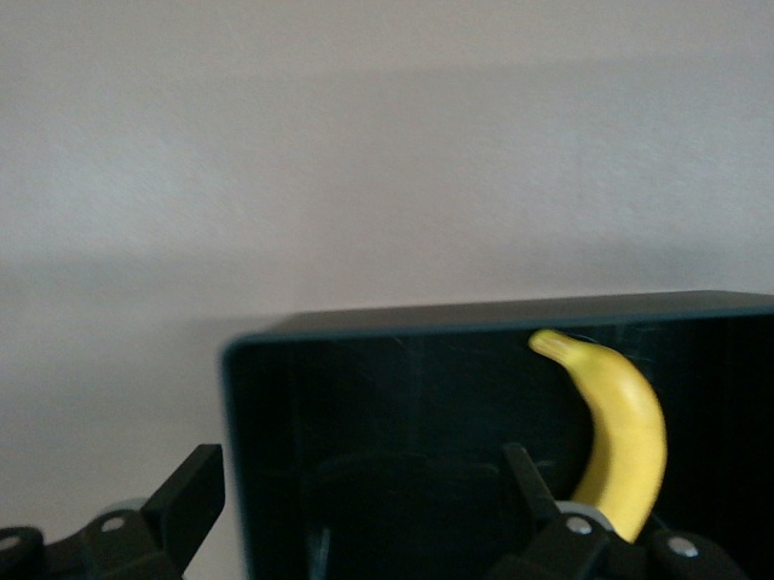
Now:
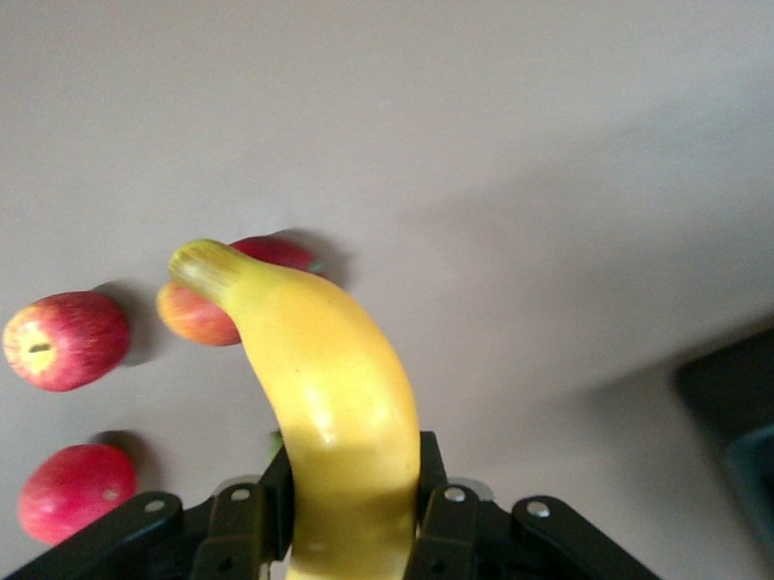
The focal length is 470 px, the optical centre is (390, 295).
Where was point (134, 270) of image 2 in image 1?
out of view
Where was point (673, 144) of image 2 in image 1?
[294, 72]
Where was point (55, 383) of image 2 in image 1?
out of view
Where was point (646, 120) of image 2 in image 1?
[274, 40]
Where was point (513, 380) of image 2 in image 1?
[107, 278]
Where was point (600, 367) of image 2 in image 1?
[195, 284]
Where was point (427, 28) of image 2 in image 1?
out of view
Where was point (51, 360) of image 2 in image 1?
out of view
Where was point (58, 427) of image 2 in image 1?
out of view
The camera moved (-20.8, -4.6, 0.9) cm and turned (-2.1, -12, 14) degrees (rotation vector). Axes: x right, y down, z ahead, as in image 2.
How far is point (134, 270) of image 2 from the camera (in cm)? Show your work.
In image 1: out of view, so can't triangulate
Estimated depth: about 36.9 cm
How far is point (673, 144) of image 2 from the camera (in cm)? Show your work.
In image 1: (294, 72)
Lens distortion: small
Corrected for the turn = (294, 72) rotated by (2.1, 12, -14) degrees = (340, 76)
Disparity in x = 340 - 673 = -333 px
Pixels from centre = 340 - 390 = -50 px
Depth = (focal length * move right - pixels from centre * move ahead) / disparity = (470 * (-20.8) - (-50) * 0.9) / (-333) = (-9776 - (-45)) / (-333) = -9731 / (-333) = 29.2 cm
